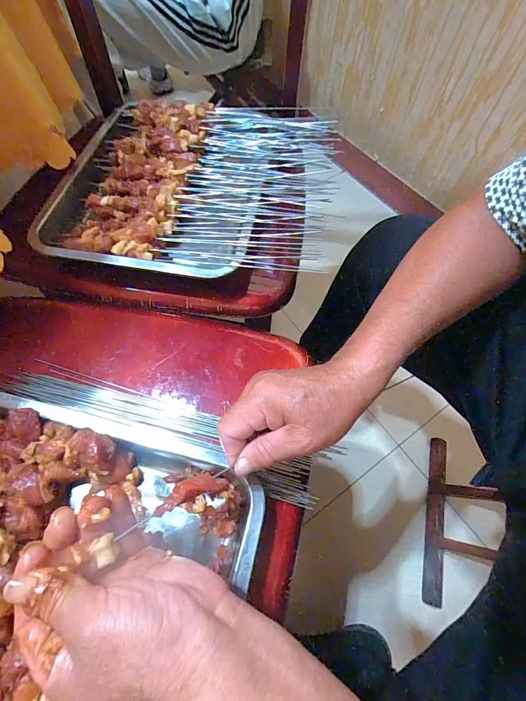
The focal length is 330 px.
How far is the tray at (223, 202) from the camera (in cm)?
46.5
